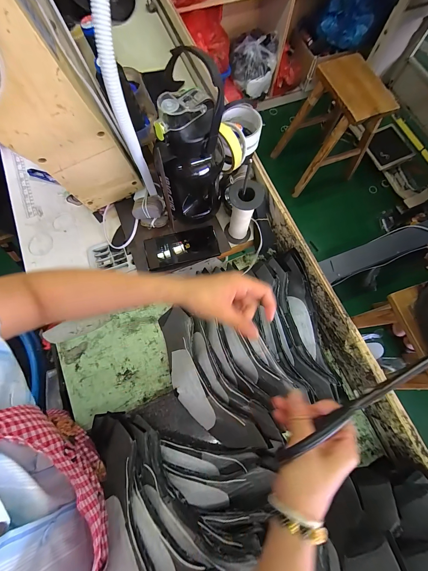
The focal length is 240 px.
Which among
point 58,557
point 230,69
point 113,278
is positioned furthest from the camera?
point 230,69

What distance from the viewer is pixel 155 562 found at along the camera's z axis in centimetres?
27.8

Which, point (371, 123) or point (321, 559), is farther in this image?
point (371, 123)

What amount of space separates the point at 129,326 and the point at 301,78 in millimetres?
2051

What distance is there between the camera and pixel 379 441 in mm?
454

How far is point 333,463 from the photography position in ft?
0.749

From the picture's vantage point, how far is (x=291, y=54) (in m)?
1.623

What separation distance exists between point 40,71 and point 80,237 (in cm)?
31.9

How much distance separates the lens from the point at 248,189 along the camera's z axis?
40.8 centimetres

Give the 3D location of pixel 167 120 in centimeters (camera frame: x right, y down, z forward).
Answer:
(-6.5, -22.9, 33.1)

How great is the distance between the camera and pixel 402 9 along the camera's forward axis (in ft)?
4.116

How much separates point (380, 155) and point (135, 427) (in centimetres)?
194.7

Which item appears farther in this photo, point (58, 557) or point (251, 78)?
point (251, 78)

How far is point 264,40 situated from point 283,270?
5.347 feet

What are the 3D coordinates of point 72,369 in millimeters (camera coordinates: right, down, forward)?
(-284, 169, 479)

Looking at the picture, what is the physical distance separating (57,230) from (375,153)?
71.69 inches

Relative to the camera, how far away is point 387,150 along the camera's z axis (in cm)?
152.8

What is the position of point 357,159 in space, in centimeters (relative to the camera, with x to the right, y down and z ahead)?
(86.7, -76.1, 144.2)

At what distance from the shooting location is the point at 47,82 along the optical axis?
0.279m

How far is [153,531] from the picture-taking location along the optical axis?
29.5 centimetres

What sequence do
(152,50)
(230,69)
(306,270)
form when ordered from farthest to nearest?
(230,69) → (152,50) → (306,270)

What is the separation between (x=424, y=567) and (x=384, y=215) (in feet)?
5.338

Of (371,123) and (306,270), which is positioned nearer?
(306,270)
